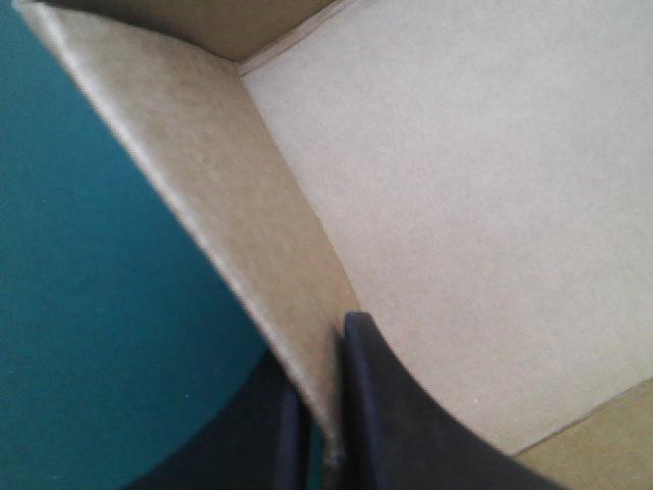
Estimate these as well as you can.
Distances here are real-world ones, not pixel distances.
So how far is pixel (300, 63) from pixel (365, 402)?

12.9 centimeters

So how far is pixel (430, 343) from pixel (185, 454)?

14.2 centimeters

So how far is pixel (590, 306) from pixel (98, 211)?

18.8 centimeters

